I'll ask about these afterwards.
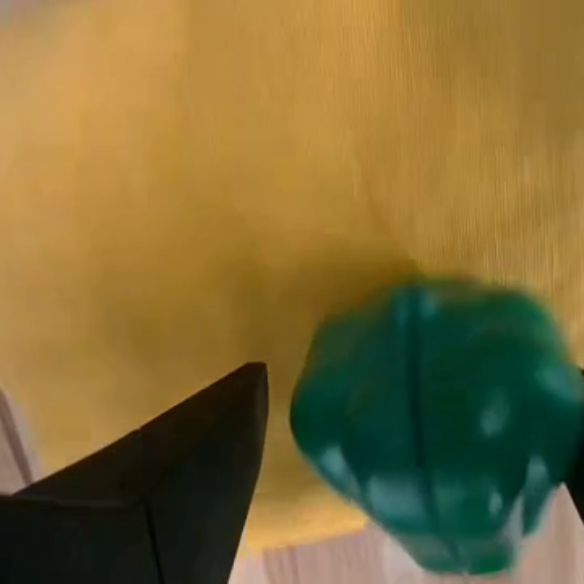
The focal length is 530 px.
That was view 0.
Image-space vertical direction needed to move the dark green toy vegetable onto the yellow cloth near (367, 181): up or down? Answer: up
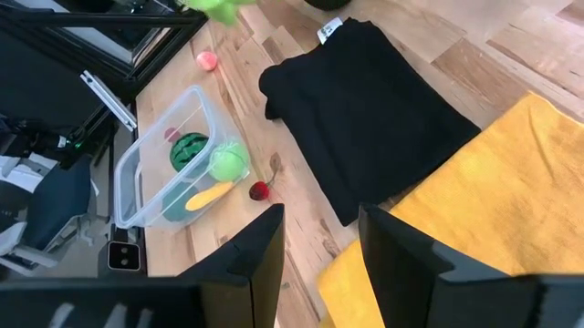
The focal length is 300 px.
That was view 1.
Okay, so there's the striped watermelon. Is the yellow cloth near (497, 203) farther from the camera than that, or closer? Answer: closer
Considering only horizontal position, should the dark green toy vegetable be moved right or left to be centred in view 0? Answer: left
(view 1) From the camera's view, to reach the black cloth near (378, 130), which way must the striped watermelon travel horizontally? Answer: right
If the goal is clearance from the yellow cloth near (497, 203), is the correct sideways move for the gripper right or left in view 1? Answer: left
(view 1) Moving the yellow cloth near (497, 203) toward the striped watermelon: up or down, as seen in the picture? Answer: up
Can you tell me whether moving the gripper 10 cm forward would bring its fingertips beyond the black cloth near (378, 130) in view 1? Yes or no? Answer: no
